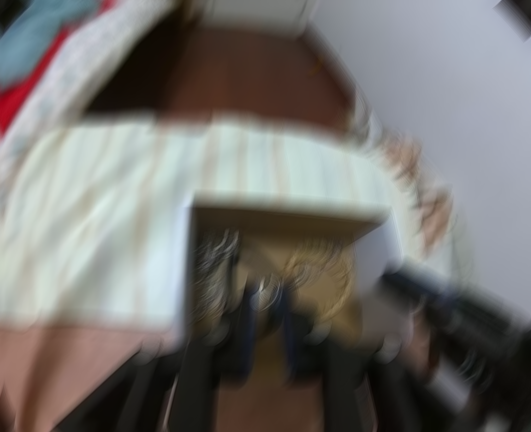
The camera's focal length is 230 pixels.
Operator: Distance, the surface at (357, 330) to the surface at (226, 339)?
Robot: 0.20 metres.
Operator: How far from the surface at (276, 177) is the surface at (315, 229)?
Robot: 0.09 metres.
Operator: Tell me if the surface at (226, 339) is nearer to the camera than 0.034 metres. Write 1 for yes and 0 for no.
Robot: 0
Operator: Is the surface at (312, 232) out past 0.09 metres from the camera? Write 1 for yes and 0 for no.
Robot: 1
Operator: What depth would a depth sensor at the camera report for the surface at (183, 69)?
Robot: 1.02 metres.
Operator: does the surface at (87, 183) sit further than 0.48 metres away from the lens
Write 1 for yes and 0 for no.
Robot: 0
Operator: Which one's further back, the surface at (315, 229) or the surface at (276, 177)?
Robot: The surface at (276, 177).
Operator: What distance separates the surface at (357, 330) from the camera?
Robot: 0.21 metres.
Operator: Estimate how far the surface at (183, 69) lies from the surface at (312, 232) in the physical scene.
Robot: 1.26 metres.
